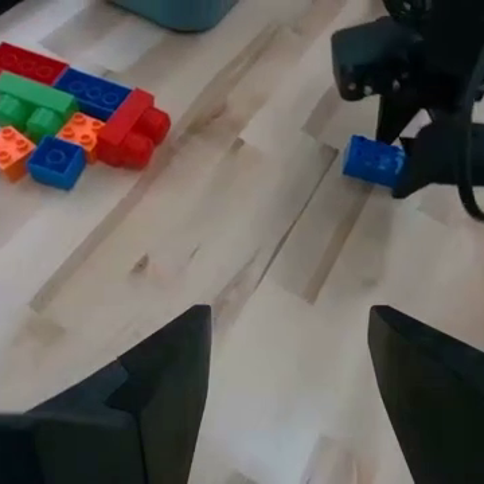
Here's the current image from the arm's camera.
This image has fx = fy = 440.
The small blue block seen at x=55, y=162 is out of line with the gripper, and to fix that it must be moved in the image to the right.
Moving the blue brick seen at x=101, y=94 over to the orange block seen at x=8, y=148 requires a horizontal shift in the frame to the left.
